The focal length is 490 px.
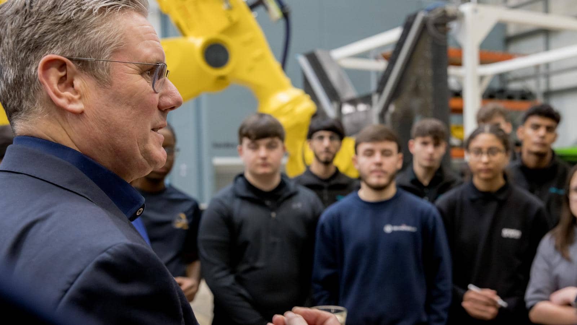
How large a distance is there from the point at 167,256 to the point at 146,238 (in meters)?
0.88

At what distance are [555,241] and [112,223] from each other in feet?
7.21

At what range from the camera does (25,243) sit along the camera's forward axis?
0.68 m

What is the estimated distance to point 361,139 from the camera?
108 inches

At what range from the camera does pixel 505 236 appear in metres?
2.63

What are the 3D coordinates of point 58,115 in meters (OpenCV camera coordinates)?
(-0.40, -0.08, 0.85)

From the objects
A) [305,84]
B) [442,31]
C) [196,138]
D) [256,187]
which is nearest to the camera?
[256,187]

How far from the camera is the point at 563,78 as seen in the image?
1369 centimetres

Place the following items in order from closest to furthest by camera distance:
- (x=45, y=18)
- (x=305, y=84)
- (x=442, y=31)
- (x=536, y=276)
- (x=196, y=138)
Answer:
(x=45, y=18) < (x=536, y=276) < (x=442, y=31) < (x=305, y=84) < (x=196, y=138)

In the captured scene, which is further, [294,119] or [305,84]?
[305,84]

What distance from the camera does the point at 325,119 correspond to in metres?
3.61

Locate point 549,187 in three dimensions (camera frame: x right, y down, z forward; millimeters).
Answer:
(1679, 159, 3160)

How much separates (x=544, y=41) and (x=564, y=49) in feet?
30.7

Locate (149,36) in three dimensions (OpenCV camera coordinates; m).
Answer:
(-0.26, -0.24, 0.92)

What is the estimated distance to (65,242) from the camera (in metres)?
0.67

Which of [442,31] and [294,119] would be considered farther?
[442,31]

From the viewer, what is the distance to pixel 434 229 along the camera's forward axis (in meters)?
2.52

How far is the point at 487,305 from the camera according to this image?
2447mm

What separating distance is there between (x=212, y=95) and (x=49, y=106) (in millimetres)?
8669

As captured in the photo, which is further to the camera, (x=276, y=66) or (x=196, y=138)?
(x=196, y=138)

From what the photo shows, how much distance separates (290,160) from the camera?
146 inches

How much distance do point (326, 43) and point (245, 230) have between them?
876cm

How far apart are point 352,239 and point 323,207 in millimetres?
551
